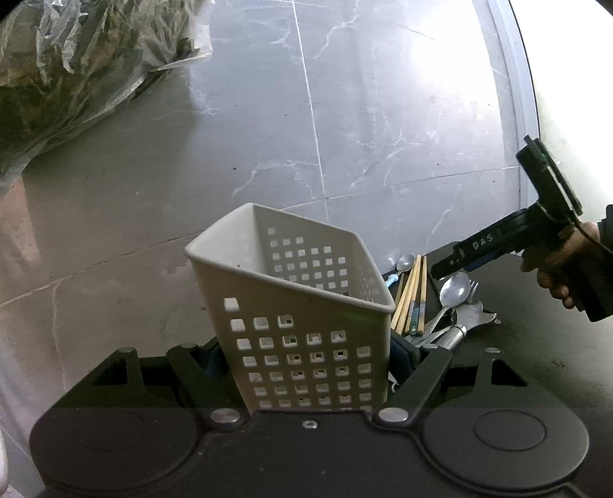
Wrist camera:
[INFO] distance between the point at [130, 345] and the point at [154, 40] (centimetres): 32.2
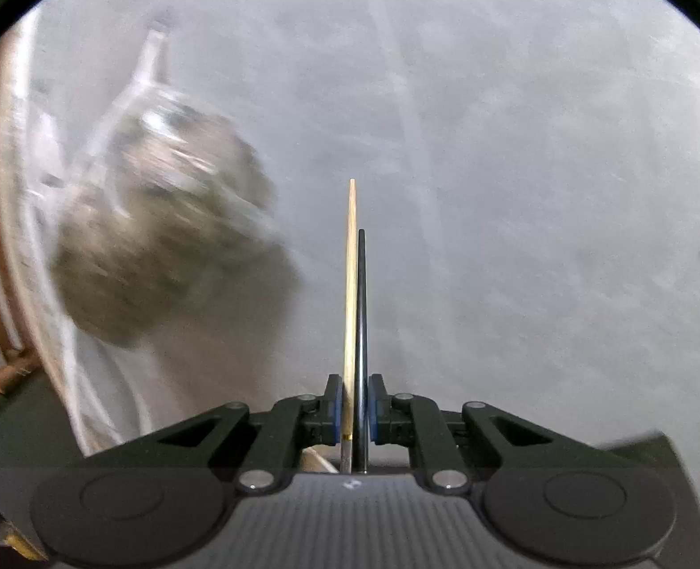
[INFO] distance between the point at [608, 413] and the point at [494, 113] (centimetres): 35.1
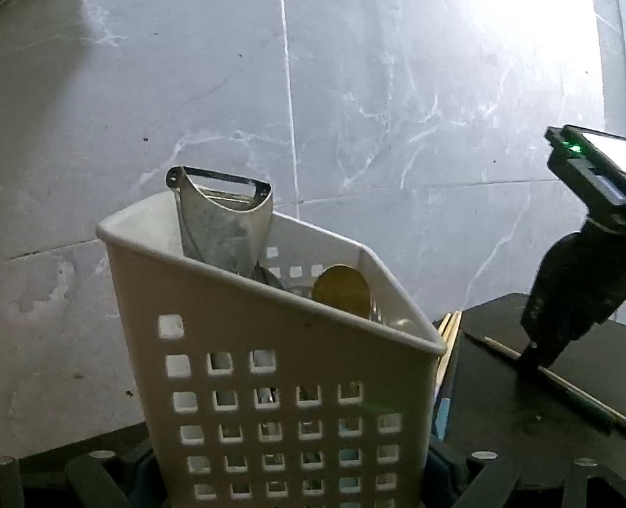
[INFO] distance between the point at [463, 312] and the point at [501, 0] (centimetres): 38.1
